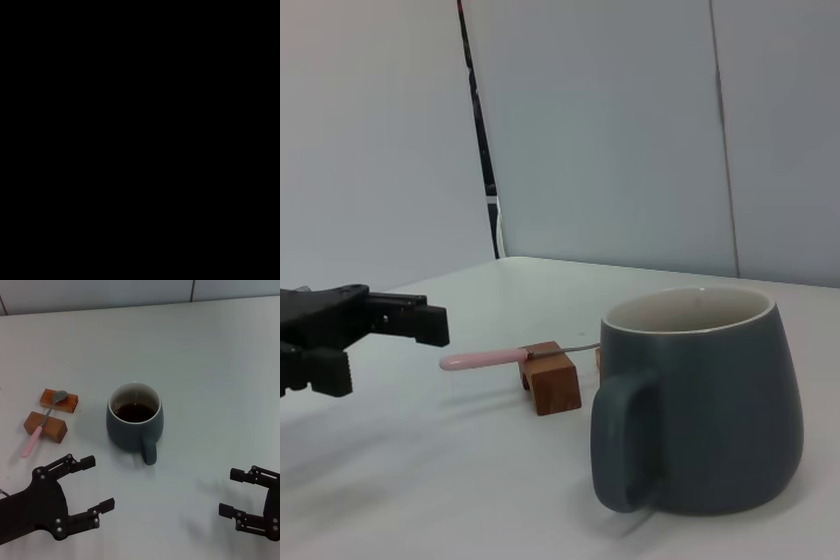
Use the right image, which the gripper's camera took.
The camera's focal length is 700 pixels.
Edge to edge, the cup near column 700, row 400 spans 3.8 in.
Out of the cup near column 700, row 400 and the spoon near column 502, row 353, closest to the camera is the cup.
